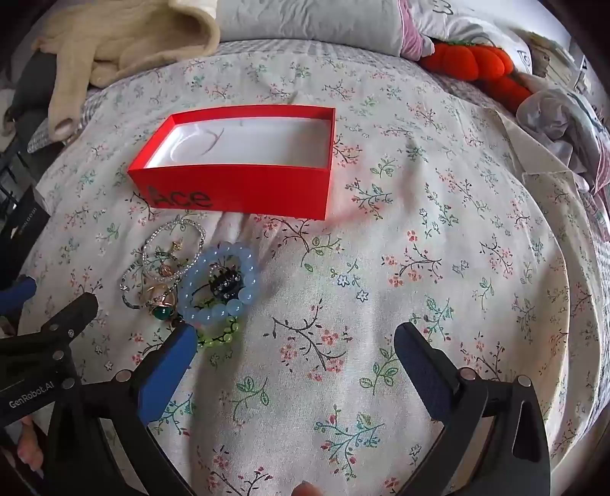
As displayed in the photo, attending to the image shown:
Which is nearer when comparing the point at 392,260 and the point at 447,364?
the point at 447,364

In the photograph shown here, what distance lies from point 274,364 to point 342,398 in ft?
0.160

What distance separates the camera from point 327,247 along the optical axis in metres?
0.177

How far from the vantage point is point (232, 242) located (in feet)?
0.628

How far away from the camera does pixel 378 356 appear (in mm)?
142

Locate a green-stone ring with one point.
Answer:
(162,312)

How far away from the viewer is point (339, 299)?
0.162m

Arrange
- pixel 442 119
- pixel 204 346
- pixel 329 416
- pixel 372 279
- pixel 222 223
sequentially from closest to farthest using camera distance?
pixel 329 416
pixel 204 346
pixel 372 279
pixel 222 223
pixel 442 119

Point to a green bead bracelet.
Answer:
[225,336]

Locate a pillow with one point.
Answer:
[305,23]

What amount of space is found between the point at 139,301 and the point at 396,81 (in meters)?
0.517

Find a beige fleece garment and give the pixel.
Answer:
[126, 41]

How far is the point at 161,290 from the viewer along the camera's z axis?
0.167m

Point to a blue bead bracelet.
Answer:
(244, 298)

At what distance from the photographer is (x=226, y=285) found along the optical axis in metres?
0.160

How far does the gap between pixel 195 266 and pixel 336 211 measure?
129 mm

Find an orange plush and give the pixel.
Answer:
[476,64]

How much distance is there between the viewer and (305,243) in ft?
0.588

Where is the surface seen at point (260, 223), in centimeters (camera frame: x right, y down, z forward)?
(-3.2, -2.9, 19.4)

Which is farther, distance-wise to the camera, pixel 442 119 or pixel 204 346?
pixel 442 119

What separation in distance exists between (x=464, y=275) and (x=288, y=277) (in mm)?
156

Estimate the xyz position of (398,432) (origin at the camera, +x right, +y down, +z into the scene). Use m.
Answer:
(0.067, 0.116, 0.113)

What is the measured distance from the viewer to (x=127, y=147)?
0.252m
